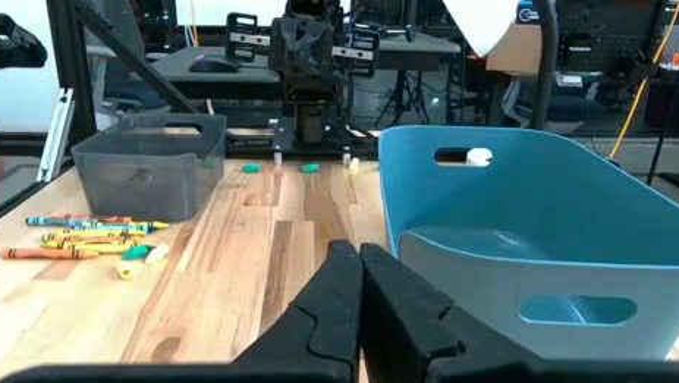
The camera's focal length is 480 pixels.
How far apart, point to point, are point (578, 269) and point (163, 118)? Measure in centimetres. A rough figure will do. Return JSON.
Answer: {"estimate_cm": 58}
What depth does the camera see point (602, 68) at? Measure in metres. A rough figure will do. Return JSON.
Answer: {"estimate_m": 2.27}
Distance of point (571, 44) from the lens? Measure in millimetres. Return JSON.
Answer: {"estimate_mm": 2220}
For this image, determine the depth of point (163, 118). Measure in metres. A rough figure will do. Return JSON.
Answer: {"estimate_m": 0.67}
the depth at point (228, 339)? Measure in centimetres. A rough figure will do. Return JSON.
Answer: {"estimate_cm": 36}
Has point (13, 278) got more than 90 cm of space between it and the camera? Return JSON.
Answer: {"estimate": false}
